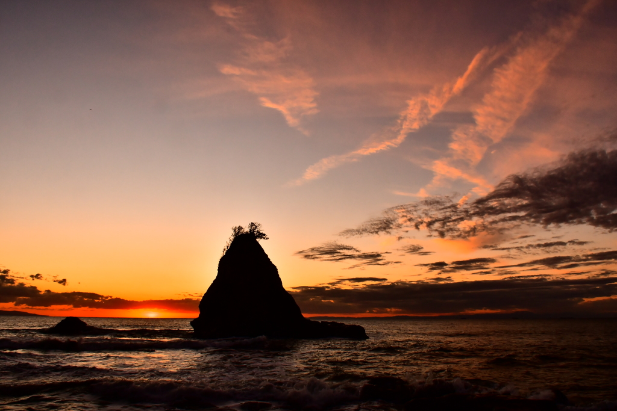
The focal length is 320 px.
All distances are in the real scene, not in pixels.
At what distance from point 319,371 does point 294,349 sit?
493 inches

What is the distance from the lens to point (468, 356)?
27125mm

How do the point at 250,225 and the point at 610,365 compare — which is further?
the point at 250,225

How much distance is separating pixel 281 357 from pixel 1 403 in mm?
16660

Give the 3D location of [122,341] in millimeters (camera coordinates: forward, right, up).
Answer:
(33875, -19807, -14464)

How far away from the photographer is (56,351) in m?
28.2

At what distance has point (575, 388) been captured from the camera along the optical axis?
621 inches

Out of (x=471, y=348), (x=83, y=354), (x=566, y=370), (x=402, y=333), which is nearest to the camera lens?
(x=566, y=370)

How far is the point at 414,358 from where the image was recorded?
25.6 m

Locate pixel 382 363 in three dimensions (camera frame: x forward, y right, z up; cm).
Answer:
(2283, 528, -1134)

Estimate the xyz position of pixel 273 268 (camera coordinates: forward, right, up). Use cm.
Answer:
(4769, -527, -937)

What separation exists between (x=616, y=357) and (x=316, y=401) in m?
29.7

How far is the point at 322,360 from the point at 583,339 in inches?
1837

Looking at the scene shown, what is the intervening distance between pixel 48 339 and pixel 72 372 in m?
19.1

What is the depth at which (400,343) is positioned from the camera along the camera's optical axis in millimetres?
41188

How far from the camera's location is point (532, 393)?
13.3m

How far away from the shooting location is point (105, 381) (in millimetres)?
14664

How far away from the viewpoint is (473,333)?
63906 mm

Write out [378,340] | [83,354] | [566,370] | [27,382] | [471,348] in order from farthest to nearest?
[378,340] → [471,348] → [83,354] → [566,370] → [27,382]

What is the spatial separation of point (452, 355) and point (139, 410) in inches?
1013

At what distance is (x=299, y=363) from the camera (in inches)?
859

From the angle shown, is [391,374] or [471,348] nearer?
[391,374]

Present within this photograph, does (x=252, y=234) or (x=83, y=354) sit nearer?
(x=83, y=354)
